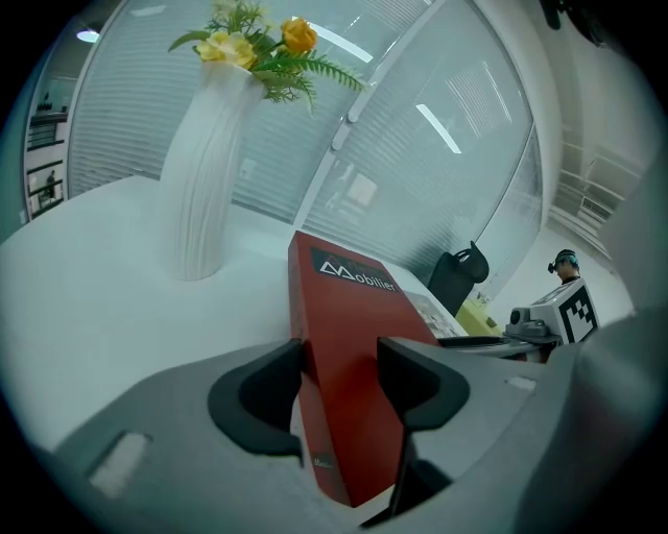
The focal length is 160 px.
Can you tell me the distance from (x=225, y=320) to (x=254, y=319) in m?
0.034

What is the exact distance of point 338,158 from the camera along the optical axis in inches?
17.02

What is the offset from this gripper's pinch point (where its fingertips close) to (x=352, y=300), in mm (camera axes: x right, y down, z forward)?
(6, -23, 18)

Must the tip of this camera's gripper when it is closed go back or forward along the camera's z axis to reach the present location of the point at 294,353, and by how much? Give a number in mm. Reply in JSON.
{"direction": "back", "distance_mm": 30}

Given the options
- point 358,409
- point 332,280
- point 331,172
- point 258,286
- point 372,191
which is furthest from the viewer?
point 372,191

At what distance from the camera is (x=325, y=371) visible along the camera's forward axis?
81mm

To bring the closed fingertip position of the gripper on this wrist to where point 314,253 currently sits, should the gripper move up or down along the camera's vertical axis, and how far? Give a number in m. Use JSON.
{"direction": "up", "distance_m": 0.064}

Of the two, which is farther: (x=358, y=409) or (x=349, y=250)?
(x=349, y=250)

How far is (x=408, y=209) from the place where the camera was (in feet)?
1.995

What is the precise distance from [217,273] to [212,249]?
0.048 m

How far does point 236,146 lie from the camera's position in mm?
124

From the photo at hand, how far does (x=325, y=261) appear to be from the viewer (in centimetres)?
14.9

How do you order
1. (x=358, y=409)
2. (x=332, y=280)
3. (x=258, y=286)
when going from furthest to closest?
(x=258, y=286)
(x=332, y=280)
(x=358, y=409)

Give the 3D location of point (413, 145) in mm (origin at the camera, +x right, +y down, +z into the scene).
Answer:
(287, -436, 457)

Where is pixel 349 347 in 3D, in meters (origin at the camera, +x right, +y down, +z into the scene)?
(0.010, 0.056, 0.099)

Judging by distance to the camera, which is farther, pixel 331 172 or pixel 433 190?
pixel 433 190

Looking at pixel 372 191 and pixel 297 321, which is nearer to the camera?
pixel 297 321

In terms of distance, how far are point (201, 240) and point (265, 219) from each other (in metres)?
0.301

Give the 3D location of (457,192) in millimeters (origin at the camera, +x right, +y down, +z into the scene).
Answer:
(601, -356, 618)

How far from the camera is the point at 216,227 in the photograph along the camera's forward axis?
0.515 feet

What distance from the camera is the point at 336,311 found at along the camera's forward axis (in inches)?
4.51

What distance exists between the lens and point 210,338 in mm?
129

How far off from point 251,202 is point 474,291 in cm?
209.0

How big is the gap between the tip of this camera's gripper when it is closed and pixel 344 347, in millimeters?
12

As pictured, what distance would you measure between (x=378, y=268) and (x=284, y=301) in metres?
0.145

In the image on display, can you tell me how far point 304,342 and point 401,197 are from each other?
25.09 inches

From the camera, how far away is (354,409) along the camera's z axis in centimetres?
6.9
